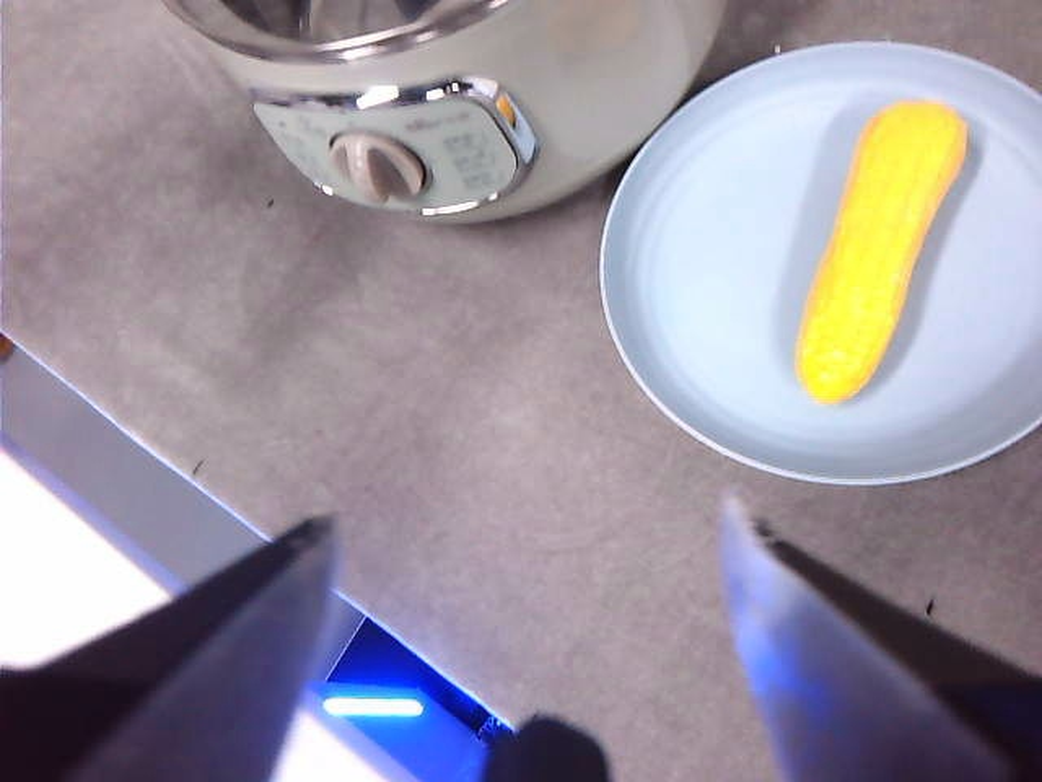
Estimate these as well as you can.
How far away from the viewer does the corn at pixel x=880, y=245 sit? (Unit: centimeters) 28.6
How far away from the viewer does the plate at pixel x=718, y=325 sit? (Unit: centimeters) 33.1
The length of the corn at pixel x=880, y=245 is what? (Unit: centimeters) 13.1
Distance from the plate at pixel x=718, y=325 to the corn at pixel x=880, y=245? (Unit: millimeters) 73
